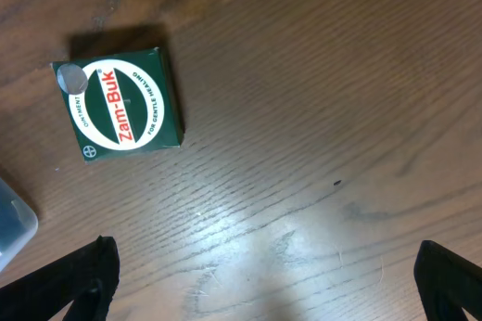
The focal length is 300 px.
Starting at the middle of the photo, does the path to the small box at pixel (123, 112) head away from or towards the left border?
towards
Panning which way, right or left, would be sensible if you want the container at pixel (4, 218) centred in the shot?
left
